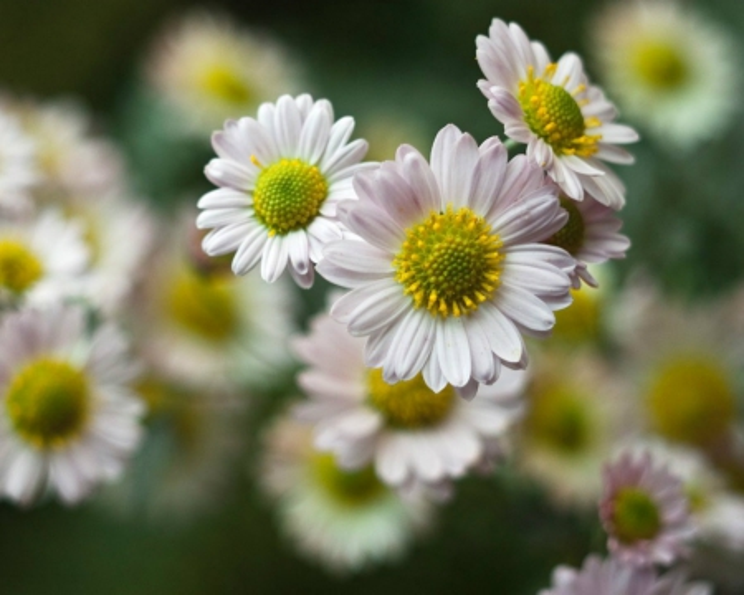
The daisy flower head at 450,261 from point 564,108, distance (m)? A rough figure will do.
Around 0.03 m
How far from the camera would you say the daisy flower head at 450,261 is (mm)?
Around 203 mm
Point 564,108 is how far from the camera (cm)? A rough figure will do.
Around 20 cm
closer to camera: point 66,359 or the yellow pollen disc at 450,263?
The yellow pollen disc at 450,263
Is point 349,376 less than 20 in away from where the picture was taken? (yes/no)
Yes
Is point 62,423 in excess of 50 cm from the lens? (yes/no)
No
